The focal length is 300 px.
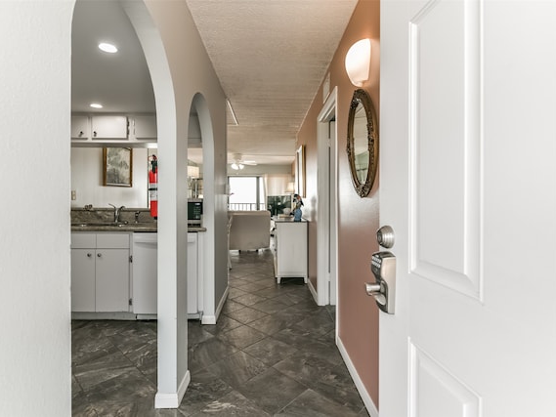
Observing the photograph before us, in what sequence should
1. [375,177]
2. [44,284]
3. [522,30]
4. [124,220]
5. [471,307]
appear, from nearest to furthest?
[522,30], [471,307], [44,284], [375,177], [124,220]

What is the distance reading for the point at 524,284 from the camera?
0.41 m

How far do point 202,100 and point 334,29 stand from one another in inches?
44.8

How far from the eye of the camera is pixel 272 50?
251 centimetres

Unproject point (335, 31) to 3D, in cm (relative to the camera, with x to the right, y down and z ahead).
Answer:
(43, -131, 223)

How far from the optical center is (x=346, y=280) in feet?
7.25

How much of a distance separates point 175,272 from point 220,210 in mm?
1676

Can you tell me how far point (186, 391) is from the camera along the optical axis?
1.81 m

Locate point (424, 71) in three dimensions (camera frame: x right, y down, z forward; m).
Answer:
(0.31, -0.29, 0.63)

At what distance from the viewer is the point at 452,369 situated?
55 centimetres

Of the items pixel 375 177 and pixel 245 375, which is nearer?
pixel 375 177

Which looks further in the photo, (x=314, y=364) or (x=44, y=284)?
(x=314, y=364)

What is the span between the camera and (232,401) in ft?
5.67

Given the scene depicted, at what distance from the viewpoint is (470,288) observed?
1.66ft

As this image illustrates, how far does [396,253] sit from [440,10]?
52 cm

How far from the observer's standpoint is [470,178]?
513 mm

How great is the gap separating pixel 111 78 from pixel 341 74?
84.5 inches

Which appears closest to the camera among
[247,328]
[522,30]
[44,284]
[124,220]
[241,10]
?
[522,30]

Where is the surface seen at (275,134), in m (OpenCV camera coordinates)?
(-0.06, -1.45, 5.82)

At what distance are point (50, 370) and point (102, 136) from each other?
3.80m

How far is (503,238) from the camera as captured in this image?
45 centimetres

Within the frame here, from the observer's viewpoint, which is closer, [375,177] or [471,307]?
[471,307]

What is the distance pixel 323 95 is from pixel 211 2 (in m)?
1.51
